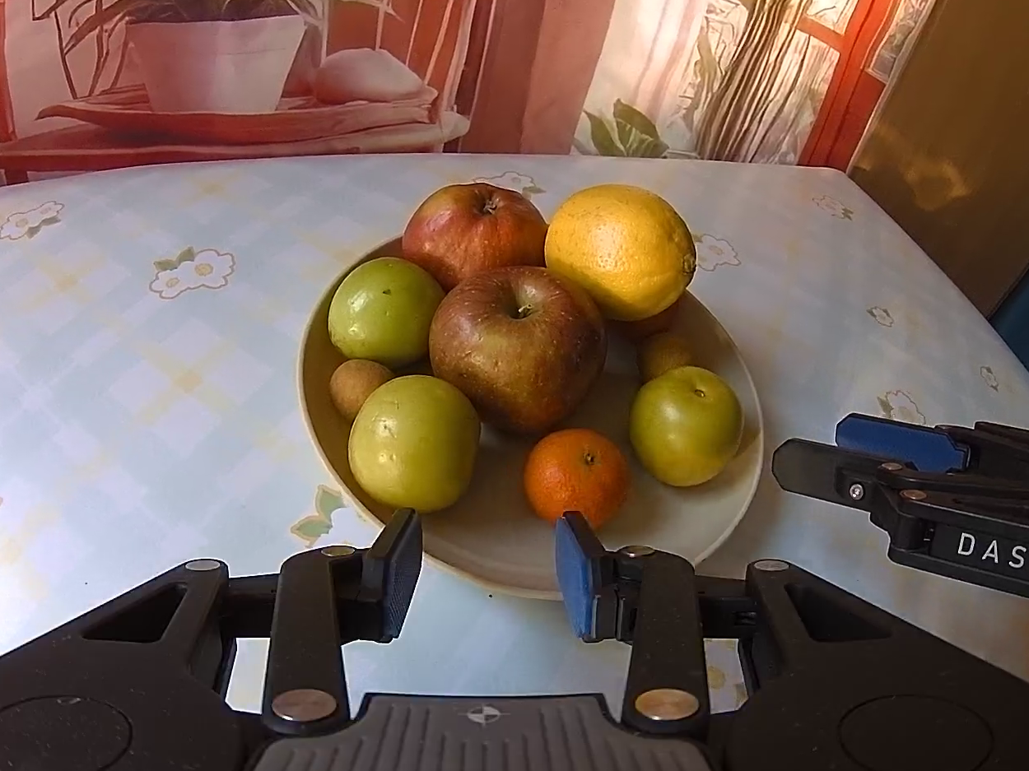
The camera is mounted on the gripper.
The small brown fruit seen at <353, 380> is the target. Which way does the large yellow citrus have to move in the image to reach it, right or left? left
Should the large yellow citrus go down or up in the frame in order to reach the small brown fruit seen at <353, 380>? down
Which way does the beige plate seen at <490, 536> have to go in the picture to reach the large yellow citrus? Up or down? up
Is the large yellow citrus narrower than a width of 2.7 centimeters? True or false? false
